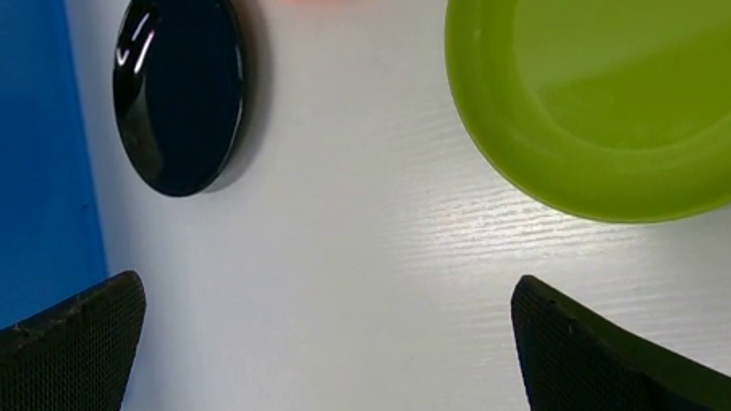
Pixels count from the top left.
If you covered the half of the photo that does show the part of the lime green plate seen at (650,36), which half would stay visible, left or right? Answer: Left
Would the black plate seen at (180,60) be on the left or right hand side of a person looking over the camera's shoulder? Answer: Left
